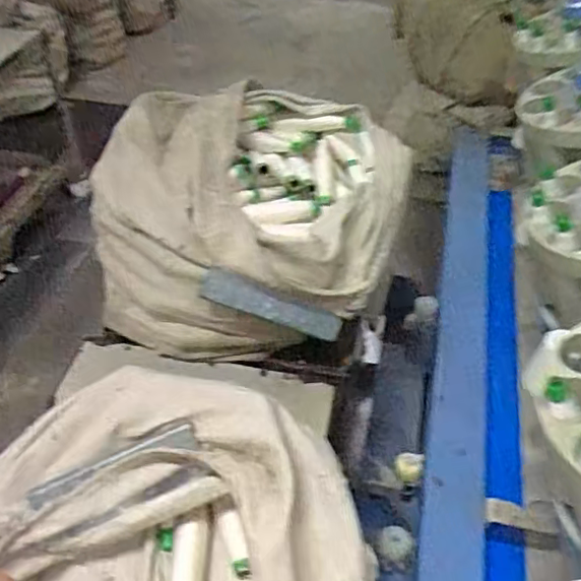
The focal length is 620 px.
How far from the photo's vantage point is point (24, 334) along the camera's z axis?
1.239 metres

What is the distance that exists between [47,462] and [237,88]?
537 millimetres

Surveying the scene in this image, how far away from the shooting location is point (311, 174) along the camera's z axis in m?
0.931

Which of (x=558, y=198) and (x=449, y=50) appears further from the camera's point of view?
(x=449, y=50)

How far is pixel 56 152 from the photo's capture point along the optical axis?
4.179 ft

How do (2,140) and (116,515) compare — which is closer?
(116,515)

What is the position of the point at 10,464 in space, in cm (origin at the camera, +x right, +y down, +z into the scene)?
(-28.8, 17.9, 63.6)

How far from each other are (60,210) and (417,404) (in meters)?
0.846

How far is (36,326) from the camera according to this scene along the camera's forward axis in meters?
1.245

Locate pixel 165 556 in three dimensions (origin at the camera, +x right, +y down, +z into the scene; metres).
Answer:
(-0.135, 0.286, 0.666)

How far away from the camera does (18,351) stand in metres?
1.220

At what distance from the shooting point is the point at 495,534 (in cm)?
96.1

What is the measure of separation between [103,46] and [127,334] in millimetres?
731

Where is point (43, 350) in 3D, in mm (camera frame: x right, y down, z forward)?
(-490, 120, 1225)

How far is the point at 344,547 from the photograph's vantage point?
609 mm

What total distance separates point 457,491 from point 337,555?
0.471 meters

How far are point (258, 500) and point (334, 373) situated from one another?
300mm

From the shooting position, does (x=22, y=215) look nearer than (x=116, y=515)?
No

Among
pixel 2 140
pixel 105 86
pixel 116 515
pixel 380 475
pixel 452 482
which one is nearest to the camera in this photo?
pixel 116 515

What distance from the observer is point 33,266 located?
1.283m

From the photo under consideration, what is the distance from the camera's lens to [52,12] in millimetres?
1241

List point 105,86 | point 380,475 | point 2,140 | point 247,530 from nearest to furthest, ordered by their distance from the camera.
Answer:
point 247,530
point 380,475
point 2,140
point 105,86

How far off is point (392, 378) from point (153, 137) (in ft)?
2.559
